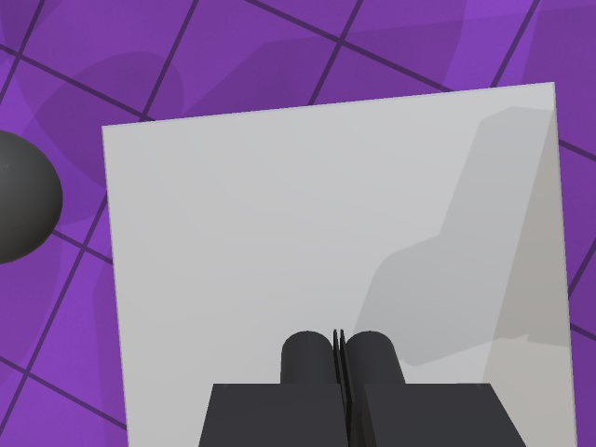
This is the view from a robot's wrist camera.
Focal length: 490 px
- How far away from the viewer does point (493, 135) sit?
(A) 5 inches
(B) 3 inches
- A
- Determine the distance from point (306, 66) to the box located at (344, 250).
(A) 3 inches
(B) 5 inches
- A
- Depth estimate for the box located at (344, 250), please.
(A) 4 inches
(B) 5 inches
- B
